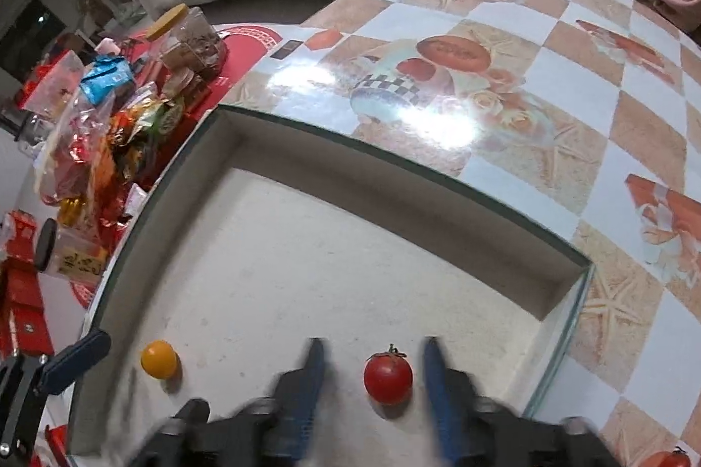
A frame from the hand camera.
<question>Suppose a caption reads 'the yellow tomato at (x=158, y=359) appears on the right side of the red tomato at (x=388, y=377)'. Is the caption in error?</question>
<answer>yes</answer>
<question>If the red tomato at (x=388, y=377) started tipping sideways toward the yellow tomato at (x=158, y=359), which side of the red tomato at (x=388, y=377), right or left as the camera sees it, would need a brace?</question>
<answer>left</answer>
